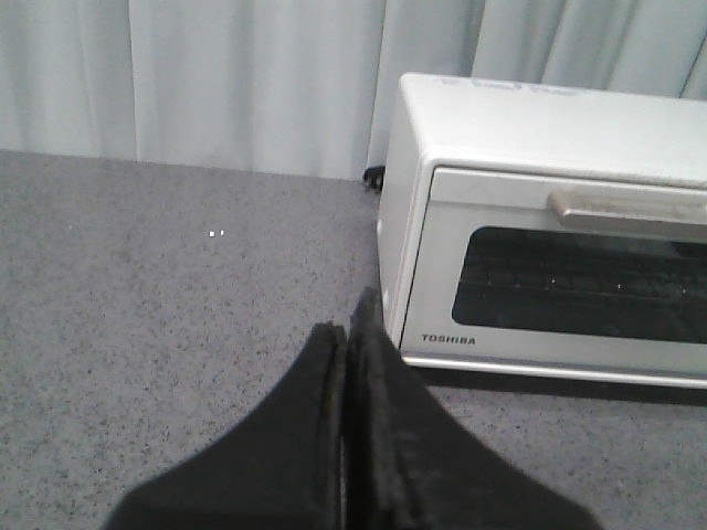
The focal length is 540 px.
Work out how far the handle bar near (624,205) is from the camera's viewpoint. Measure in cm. 32.8 cm
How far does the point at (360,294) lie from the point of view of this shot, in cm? 54.2 cm
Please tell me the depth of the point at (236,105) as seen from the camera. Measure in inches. 28.2 in
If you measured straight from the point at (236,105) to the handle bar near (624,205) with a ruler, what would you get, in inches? 20.6 in
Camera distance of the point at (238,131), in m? 0.734 m
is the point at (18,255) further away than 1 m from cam no
